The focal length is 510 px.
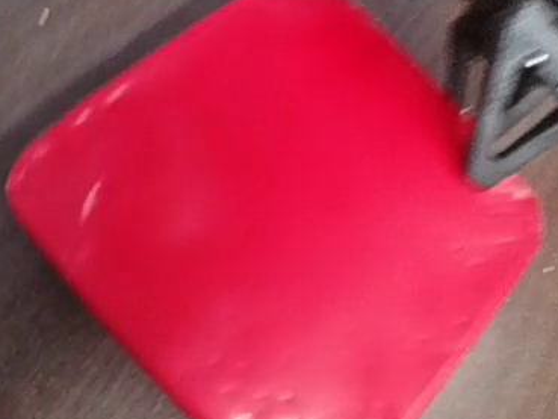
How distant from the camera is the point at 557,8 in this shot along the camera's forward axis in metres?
0.182

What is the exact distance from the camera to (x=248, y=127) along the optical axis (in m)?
0.202

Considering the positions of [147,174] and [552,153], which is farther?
[552,153]

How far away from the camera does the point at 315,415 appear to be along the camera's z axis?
177 millimetres

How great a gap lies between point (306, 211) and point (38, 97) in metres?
0.160

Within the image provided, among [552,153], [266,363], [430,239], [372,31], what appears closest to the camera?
[266,363]

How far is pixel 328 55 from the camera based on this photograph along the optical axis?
0.730 ft

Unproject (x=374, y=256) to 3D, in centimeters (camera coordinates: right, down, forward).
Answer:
(3.8, 1.8, 20.1)

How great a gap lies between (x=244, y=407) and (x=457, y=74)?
19.6cm

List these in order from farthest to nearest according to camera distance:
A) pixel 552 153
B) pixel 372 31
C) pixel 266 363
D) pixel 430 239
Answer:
pixel 552 153, pixel 372 31, pixel 430 239, pixel 266 363

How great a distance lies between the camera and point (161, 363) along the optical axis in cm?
16.8

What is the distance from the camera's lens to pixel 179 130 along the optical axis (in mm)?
194

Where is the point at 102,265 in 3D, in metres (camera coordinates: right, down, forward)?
(-0.063, 0.020, 0.172)

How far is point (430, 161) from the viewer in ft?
0.725

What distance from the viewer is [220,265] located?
0.184 metres

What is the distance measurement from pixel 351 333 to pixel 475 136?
106 millimetres

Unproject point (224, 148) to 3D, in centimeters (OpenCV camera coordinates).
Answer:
(-2.1, -2.4, 19.7)

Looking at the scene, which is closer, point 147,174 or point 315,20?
point 147,174

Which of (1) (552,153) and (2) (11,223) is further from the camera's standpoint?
(1) (552,153)

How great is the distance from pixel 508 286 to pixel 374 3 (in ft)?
0.699

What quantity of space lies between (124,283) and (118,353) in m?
0.069

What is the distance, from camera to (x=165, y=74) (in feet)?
0.656

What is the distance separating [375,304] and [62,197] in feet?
0.413
